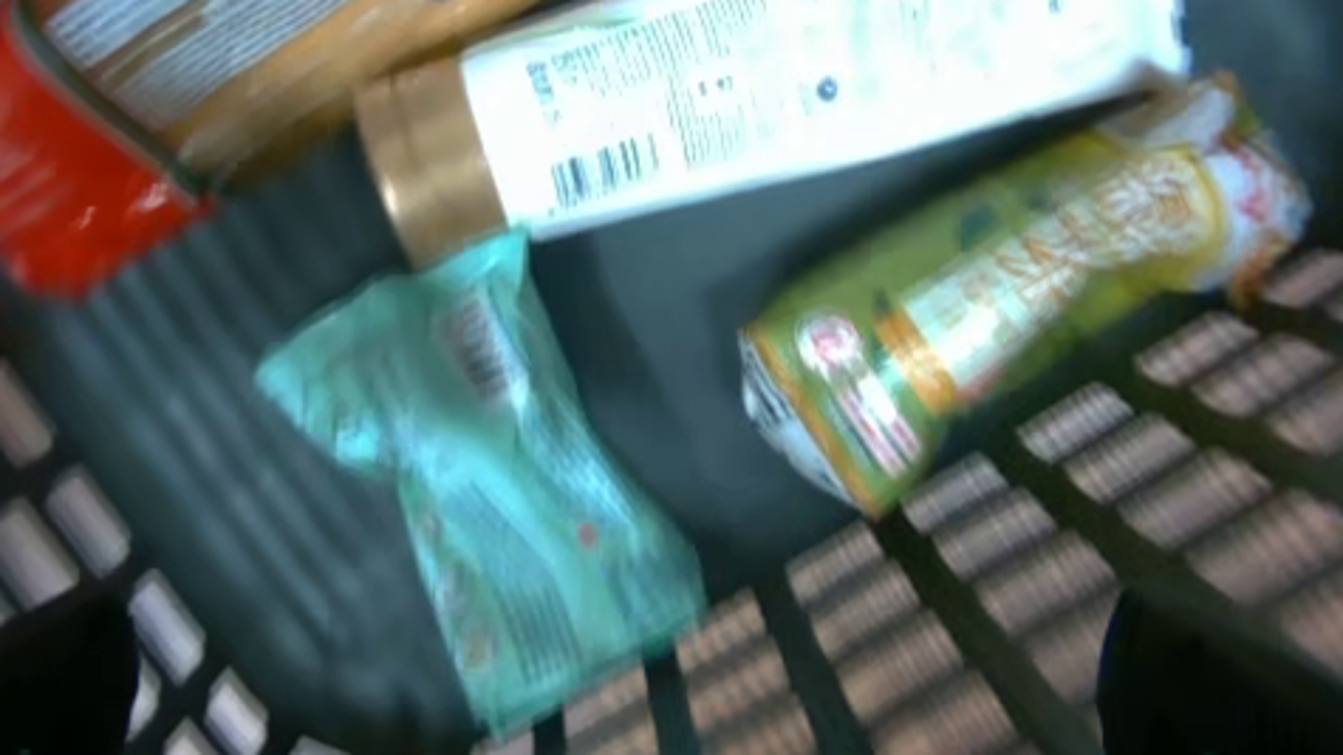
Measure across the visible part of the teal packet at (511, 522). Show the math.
Real size ≈ 12.0 cm
Edge pixels: (377, 284), (597, 676)
Size in the image = √((597 − 377)² + (676 − 284)²) = 450 px
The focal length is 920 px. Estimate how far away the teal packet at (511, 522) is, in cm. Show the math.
Distance from the camera = focal length × real size / size in the image = 920 × 12.0 / 450 = 24.5 cm
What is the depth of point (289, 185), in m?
0.256
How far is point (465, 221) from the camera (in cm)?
22.0
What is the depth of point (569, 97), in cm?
21.3
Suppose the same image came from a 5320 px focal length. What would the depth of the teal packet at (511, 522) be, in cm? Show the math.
Distance from the camera = focal length × real size / size in the image = 5320 × 12.0 / 450 = 141.9 cm
